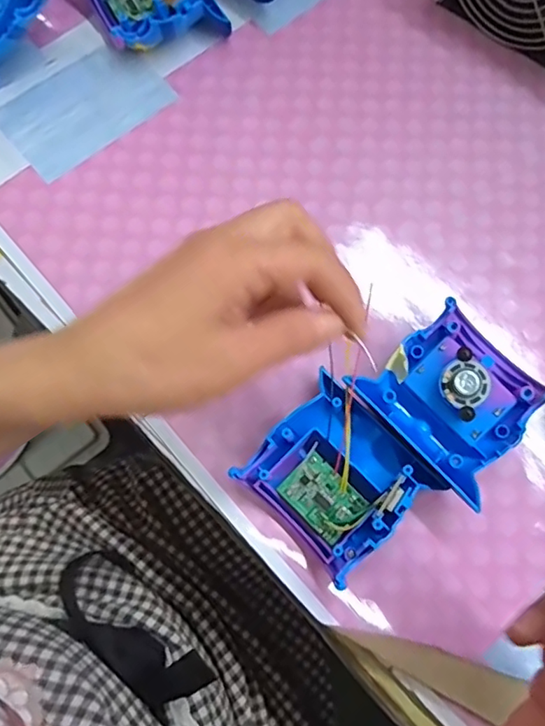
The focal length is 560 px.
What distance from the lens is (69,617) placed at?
403 millimetres

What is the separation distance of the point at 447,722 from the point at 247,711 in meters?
0.20

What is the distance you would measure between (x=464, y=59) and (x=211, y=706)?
50.0cm

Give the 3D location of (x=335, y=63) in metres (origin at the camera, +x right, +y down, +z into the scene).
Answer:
(0.047, -0.216, 0.392)

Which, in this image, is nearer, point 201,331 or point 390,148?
point 201,331

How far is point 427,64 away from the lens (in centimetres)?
39.2

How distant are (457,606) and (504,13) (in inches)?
15.33

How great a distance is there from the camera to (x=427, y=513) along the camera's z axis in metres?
0.32

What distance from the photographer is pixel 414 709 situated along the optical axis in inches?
11.79

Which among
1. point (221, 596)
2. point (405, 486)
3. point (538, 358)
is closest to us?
point (405, 486)

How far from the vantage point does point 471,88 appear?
382mm

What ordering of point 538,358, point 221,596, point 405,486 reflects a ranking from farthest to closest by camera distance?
point 221,596, point 538,358, point 405,486

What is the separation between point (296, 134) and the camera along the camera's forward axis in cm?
38.3

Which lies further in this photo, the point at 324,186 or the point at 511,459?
the point at 324,186

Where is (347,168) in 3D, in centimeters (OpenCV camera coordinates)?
(5.3, -13.3, 37.3)

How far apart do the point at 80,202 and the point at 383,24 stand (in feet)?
0.83

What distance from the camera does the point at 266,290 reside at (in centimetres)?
22.3

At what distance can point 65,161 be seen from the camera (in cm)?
38.5

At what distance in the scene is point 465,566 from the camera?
30.9cm

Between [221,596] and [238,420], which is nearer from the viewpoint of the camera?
[238,420]

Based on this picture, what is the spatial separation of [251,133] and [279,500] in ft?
0.81

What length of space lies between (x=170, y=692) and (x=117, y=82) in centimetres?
40.1

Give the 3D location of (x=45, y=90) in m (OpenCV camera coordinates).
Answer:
(-0.153, -0.188, 0.397)
